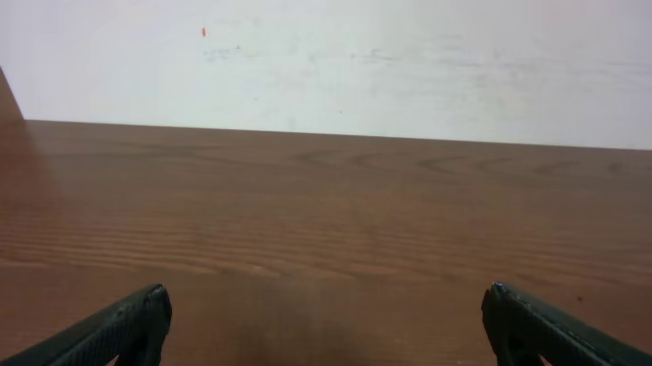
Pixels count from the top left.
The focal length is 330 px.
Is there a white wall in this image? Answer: Yes.
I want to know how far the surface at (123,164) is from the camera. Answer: The depth is 47.4 centimeters.
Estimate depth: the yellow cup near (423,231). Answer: There isn't a yellow cup in this view.
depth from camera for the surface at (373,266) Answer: I'd say 33.4 centimeters.
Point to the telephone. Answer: I don't see the telephone anywhere in the frame.
